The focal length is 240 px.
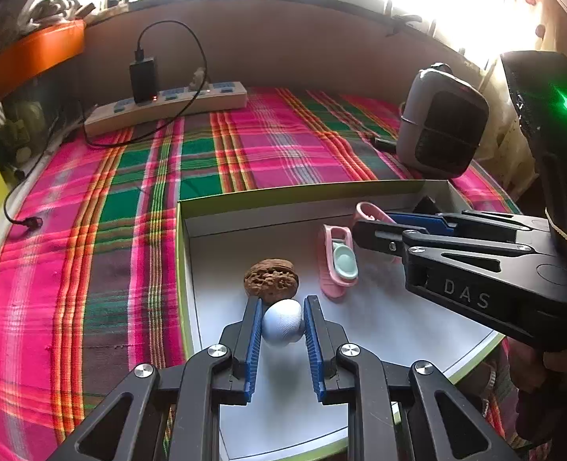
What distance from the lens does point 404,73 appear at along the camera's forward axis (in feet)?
1.493

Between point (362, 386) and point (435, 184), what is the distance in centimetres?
20.6

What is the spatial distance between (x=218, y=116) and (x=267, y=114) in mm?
70

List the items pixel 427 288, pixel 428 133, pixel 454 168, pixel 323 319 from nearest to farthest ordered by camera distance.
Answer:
pixel 427 288 < pixel 323 319 < pixel 428 133 < pixel 454 168

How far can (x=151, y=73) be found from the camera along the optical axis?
25.7cm

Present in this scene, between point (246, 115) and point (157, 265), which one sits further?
point (246, 115)

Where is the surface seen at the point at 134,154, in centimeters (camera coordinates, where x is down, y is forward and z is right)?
(-8.9, 23.2, -17.0)

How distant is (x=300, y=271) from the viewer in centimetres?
15.6

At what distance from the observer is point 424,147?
241 mm

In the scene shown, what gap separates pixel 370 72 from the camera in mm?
451

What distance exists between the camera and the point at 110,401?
0.045 meters

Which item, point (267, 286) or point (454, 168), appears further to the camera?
point (454, 168)

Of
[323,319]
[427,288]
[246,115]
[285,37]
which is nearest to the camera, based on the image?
[427,288]

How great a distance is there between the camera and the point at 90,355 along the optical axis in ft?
0.324

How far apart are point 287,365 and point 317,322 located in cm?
4.3

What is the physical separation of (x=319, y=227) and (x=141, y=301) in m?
0.136

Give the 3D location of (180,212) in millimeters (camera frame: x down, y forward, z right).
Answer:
(-11, 140, -63)

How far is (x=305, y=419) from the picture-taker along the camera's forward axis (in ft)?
0.318

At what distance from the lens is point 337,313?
0.460ft

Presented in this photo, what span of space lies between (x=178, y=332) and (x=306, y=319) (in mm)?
75

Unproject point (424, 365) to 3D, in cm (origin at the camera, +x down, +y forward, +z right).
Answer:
(4.5, 6.3, 4.8)

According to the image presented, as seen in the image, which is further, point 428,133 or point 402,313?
point 428,133

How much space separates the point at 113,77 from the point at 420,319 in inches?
23.64
